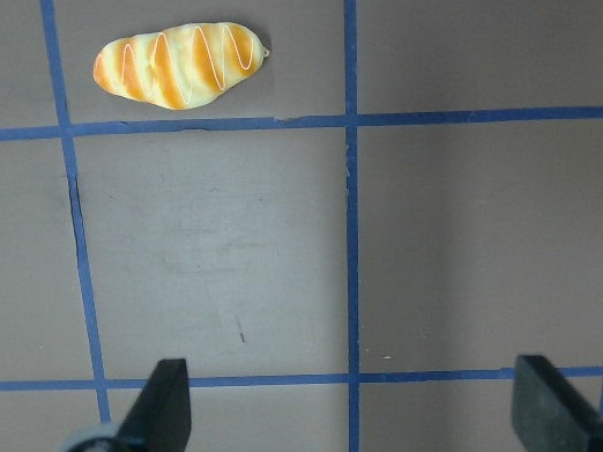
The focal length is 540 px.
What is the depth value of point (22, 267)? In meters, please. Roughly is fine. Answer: Around 0.49 m.
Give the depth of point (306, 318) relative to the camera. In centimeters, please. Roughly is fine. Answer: Around 50 cm.
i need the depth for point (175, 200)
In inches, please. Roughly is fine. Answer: Around 19 in.
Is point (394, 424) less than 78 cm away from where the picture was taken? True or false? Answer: True.
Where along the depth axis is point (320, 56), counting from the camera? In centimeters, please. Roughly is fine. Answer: Around 44 cm.
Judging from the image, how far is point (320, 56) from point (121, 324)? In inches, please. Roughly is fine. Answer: Around 12 in.
